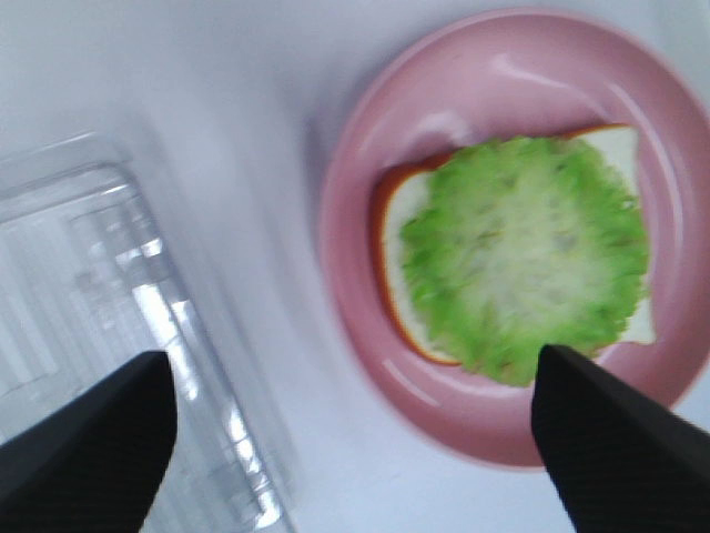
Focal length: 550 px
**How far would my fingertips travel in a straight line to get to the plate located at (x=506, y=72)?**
about 190 millimetres

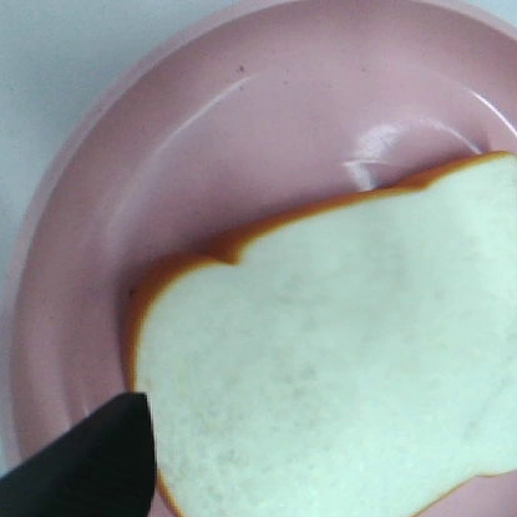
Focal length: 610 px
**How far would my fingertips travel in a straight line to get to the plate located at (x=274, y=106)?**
about 103 millimetres

